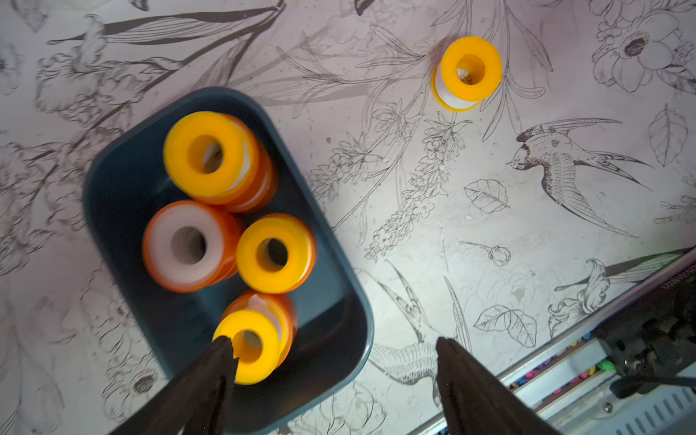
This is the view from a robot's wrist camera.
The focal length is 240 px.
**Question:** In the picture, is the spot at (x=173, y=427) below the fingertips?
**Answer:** yes

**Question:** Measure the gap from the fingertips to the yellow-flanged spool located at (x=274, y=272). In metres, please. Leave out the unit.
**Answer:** 0.122

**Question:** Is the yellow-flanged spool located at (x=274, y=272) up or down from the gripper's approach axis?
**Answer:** down

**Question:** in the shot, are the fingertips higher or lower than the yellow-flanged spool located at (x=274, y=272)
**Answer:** lower

